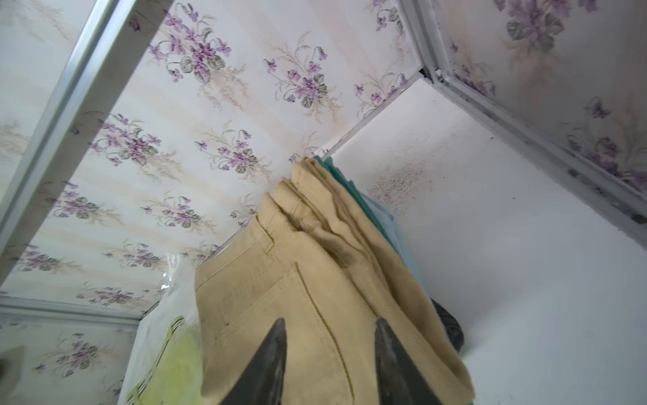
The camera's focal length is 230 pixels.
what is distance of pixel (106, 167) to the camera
47.7 centimetres
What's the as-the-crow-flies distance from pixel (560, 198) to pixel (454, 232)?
10.5 centimetres
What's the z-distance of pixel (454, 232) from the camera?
28.9 centimetres
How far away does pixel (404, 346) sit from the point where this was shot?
13.8 centimetres
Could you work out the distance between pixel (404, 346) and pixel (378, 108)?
45.0 centimetres
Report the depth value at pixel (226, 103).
44.6 centimetres
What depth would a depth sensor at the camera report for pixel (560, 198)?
23.8 centimetres
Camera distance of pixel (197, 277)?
32.1 centimetres
